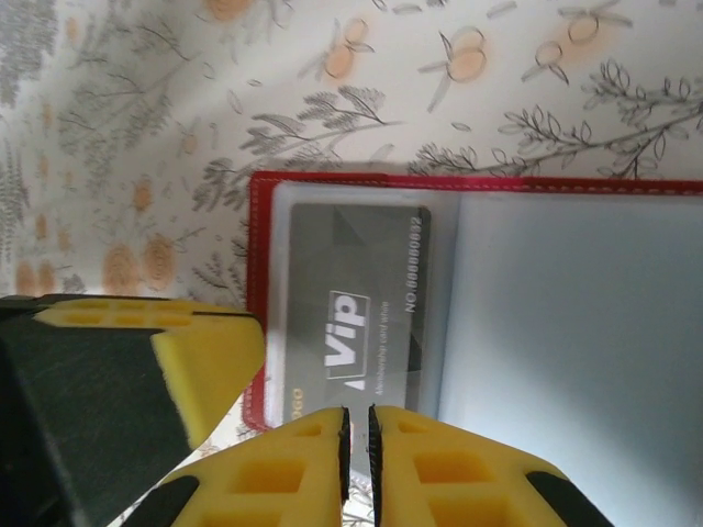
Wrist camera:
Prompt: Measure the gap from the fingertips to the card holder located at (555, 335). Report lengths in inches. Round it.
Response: That's about 2in.

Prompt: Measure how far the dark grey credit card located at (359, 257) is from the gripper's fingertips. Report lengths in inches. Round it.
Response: Around 2in, I'd say.

